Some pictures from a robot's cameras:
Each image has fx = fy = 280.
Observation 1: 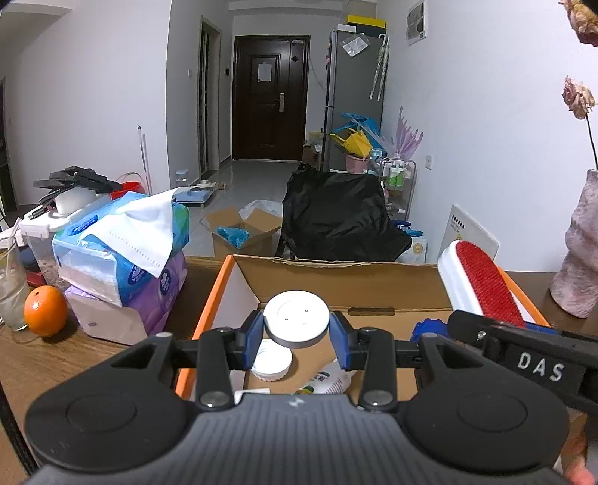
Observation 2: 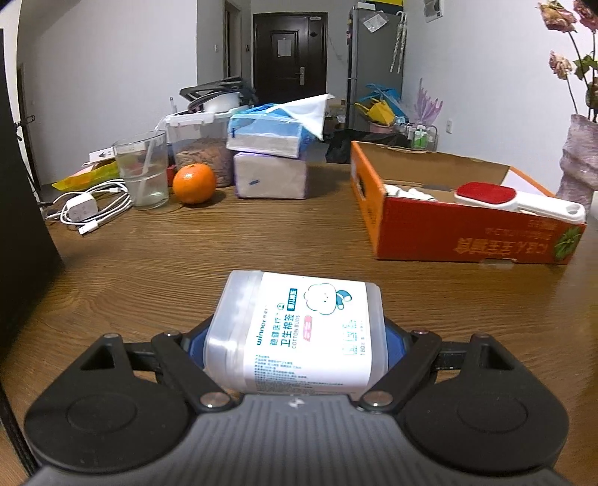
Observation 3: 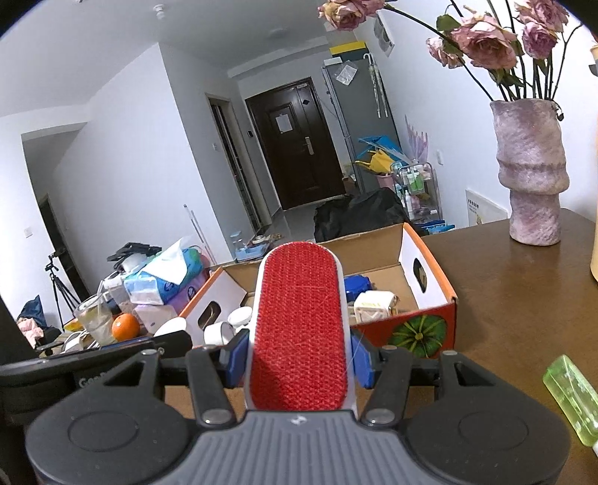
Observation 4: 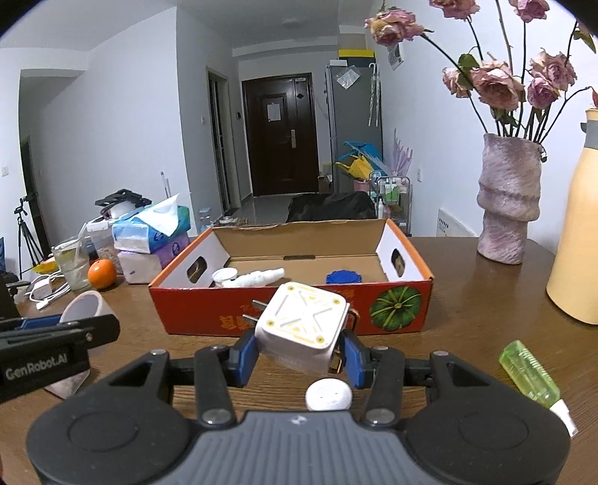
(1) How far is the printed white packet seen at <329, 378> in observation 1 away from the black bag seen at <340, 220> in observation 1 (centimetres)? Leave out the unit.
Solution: 115.9
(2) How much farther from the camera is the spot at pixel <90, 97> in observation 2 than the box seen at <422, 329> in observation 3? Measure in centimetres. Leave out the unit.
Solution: 182.5
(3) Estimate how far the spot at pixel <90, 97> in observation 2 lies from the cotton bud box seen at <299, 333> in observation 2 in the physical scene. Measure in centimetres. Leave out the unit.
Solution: 340.8
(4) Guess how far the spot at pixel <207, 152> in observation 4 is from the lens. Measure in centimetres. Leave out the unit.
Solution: 294.0
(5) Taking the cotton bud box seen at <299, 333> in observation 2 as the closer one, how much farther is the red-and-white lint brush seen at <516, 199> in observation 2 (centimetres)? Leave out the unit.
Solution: 16.3
